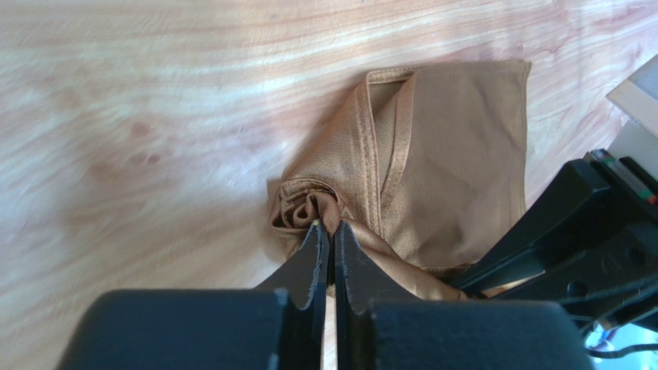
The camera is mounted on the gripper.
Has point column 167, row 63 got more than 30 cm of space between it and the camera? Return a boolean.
false
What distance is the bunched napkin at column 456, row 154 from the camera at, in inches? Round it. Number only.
9
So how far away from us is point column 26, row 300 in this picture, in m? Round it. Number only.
0.11
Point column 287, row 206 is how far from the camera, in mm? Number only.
151
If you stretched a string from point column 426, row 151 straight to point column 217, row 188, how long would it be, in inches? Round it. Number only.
5
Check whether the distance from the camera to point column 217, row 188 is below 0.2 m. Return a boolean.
true
